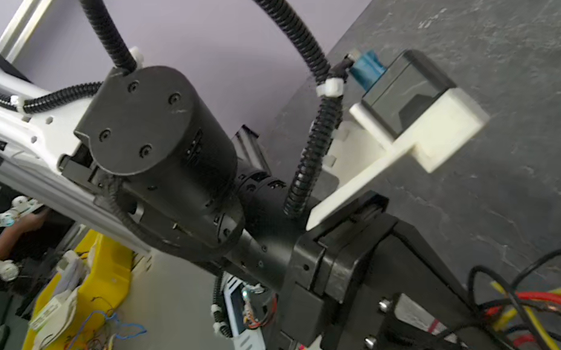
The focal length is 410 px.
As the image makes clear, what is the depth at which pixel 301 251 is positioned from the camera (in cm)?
18.6

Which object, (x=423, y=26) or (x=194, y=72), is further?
(x=194, y=72)

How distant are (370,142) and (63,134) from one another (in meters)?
0.222

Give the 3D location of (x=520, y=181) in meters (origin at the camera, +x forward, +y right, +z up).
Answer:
(0.343, 0.188, -0.004)

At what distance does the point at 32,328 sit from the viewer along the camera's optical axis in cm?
75.5

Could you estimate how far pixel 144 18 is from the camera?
615mm

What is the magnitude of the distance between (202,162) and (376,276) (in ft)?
0.320

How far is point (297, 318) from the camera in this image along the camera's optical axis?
0.193 meters

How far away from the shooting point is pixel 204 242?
0.234 meters

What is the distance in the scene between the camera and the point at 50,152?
11.35 inches

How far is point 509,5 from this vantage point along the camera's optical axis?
439 mm

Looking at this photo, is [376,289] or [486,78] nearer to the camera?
[376,289]

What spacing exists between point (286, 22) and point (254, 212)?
104 mm

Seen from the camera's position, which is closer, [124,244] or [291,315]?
[291,315]

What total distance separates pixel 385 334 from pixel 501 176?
7.78 inches

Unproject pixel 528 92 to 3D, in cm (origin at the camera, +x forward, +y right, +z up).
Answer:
(37.4, 21.4, 6.9)

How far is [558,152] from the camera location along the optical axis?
331 mm

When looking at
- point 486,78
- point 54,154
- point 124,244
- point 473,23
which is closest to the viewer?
point 54,154

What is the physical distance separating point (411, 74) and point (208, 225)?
12.4 centimetres

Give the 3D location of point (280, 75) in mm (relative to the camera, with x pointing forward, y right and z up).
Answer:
(716, -3, 166)

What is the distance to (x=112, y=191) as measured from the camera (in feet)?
0.623

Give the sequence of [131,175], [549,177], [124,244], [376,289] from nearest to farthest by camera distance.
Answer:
[131,175] → [376,289] → [549,177] → [124,244]

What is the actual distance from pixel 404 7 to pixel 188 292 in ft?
1.640
